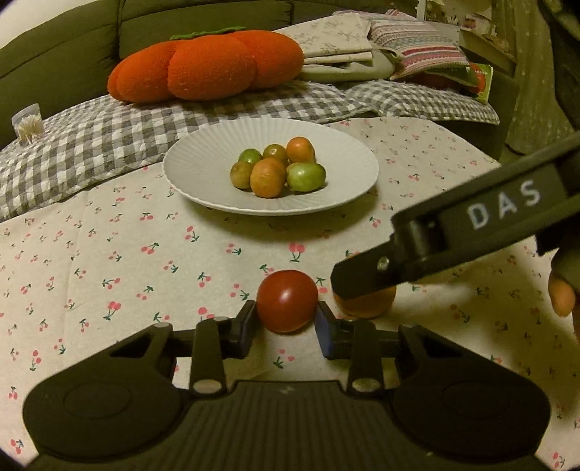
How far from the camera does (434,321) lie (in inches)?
6.30

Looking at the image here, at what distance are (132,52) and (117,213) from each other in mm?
717

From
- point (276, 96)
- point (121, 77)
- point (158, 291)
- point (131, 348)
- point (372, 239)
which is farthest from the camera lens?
point (276, 96)

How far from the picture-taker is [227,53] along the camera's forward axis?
0.993 feet

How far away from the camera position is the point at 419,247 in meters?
0.072

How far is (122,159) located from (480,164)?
20.79 inches

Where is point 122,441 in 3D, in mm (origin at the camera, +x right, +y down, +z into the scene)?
(-33, 40, 36)

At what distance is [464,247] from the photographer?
0.207 feet

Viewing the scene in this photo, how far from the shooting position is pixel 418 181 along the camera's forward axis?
0.966ft

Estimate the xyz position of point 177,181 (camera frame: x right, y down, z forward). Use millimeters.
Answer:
(-92, -52, 210)

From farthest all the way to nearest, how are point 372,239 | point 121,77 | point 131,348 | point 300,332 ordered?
point 121,77, point 372,239, point 300,332, point 131,348

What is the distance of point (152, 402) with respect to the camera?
49 mm

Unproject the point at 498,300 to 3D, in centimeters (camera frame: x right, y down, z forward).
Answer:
(17.3, 4.7, 16.6)

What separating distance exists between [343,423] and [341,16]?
84.0 cm

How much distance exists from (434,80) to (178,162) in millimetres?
755

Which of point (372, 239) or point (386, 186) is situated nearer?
point (372, 239)

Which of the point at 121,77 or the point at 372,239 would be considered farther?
the point at 121,77

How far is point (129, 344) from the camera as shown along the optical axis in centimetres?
7.5

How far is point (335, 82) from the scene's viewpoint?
1.895 ft

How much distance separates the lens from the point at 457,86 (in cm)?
62.7

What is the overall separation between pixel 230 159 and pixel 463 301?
0.887 feet

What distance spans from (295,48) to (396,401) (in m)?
0.484

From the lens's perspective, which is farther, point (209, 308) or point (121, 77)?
point (121, 77)
